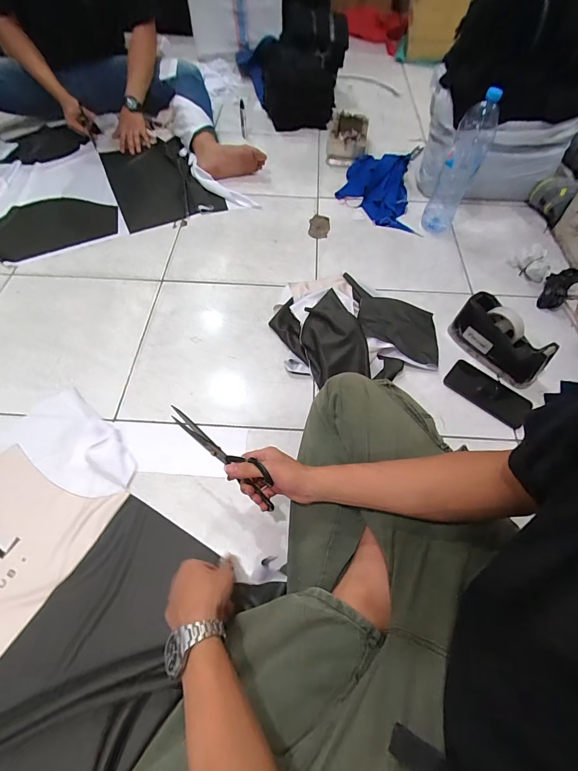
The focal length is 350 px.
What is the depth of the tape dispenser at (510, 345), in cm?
72.7
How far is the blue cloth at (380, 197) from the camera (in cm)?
106.5
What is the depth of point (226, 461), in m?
0.532
